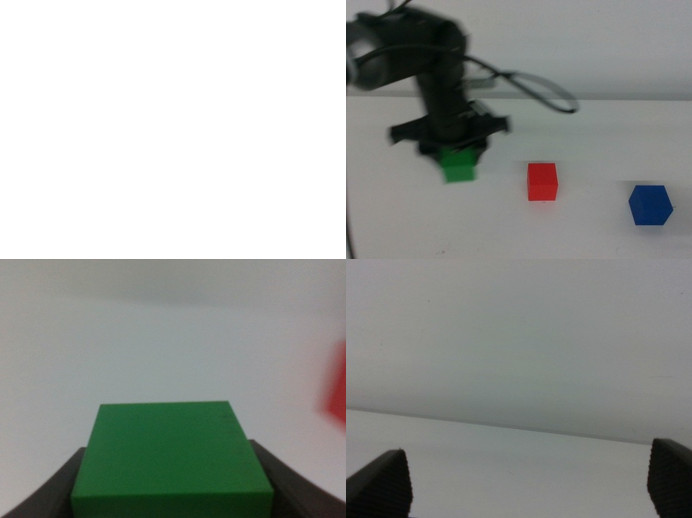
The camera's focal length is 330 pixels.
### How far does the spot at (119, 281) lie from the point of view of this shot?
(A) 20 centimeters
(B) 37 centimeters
A

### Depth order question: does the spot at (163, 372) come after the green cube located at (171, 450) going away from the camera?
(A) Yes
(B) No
A

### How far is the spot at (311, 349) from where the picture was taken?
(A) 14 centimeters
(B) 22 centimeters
B

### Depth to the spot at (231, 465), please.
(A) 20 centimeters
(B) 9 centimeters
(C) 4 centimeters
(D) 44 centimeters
B

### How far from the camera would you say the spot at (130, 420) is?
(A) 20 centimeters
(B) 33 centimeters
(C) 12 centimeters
C

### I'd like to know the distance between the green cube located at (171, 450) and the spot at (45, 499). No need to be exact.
4 centimeters

